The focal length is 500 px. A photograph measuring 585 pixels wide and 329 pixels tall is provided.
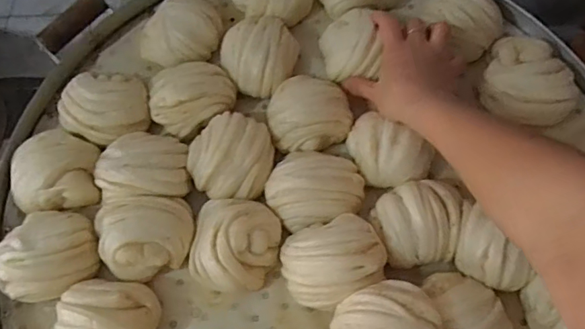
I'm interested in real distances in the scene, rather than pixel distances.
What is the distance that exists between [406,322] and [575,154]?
7.77 inches

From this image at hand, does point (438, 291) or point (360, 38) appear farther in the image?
point (360, 38)

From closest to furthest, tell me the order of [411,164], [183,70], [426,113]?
[426,113] → [411,164] → [183,70]

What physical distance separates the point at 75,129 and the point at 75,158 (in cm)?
4.0

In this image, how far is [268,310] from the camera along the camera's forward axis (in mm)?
517

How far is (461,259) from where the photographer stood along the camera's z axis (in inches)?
19.50

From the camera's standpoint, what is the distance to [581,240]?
0.29 m

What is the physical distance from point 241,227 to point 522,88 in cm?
33.8

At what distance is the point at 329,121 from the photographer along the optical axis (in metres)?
0.56

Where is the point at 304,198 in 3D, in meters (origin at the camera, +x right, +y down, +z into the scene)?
(0.013, 0.035, 0.515)

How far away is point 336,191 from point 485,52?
0.26 meters

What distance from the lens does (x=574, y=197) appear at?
301 mm

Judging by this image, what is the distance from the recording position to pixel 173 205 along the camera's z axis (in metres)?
0.53

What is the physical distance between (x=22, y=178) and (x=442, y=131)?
43.9 cm

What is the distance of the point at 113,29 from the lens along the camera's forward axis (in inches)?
25.38

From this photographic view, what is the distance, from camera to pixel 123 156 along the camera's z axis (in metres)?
0.53

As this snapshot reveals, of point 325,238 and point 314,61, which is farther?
point 314,61

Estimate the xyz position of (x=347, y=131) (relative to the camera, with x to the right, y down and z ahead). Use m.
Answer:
(0.063, -0.038, 0.571)

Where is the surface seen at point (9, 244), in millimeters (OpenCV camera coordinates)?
(-285, 81, 502)

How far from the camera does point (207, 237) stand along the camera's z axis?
19.79 inches

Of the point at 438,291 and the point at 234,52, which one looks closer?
the point at 438,291

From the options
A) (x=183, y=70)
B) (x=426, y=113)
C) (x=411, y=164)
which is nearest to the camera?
(x=426, y=113)

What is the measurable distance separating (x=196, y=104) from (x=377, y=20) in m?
0.23
